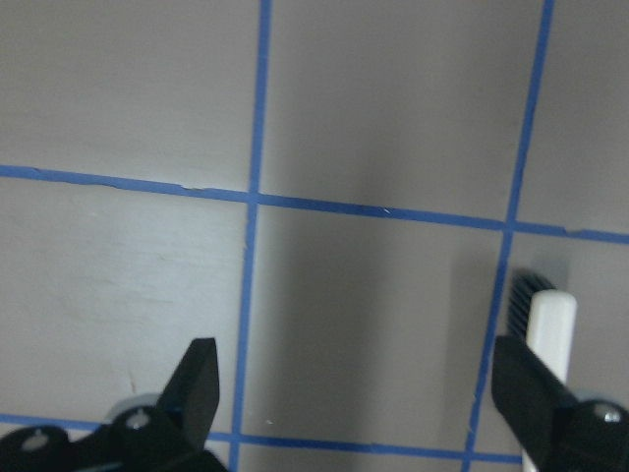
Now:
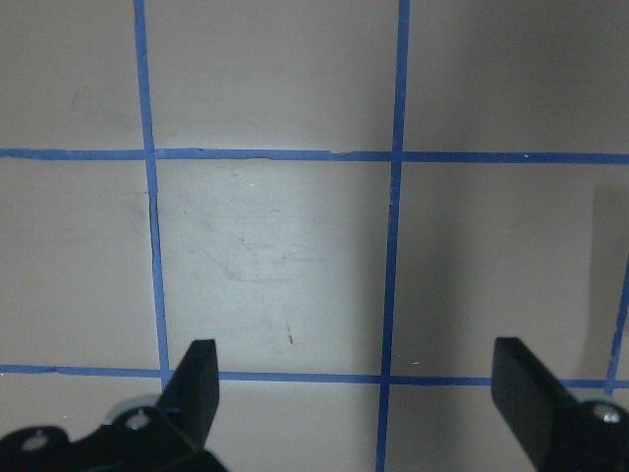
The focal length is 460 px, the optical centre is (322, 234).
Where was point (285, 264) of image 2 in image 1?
[128, 303]
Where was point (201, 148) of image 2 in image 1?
[40, 171]
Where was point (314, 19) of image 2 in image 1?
[168, 45]
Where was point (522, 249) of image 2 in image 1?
[383, 306]
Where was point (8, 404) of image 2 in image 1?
out of view
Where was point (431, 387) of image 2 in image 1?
[284, 448]
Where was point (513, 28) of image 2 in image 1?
[378, 75]
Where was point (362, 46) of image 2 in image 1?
[219, 79]
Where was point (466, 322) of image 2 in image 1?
[322, 379]
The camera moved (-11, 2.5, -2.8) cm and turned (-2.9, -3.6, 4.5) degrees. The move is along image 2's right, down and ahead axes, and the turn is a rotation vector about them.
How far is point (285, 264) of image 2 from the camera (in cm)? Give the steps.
Match in image 1: (128, 303)
Lens distortion: small
Corrected for the turn = (128, 303) rotated by (2.9, 3.6, -4.5) degrees = (167, 291)
Disparity in x = 167 − 285 = -118 px
Pixels from centre = 167 − 322 = -155 px
Depth = (focal length × move right − pixels from centre × move ahead) ÷ disparity = (460 × (-11) − (-155) × (-2.8)) ÷ (-118) = (-5060 − 434) ÷ (-118) = -5494 ÷ (-118) = 46.6 cm
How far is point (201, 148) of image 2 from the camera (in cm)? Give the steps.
Match in image 1: (40, 171)
Lens distortion: small
Corrected for the turn = (40, 171) rotated by (2.9, 3.6, -4.5) degrees = (72, 170)
Disparity in x = 72 − 201 = -129 px
Pixels from centre = 72 − 322 = -250 px
Depth = (focal length × move right − pixels from centre × move ahead) ÷ disparity = (460 × (-11) − (-250) × (-2.8)) ÷ (-129) = (-5060 − 700) ÷ (-129) = -5760 ÷ (-129) = 44.7 cm
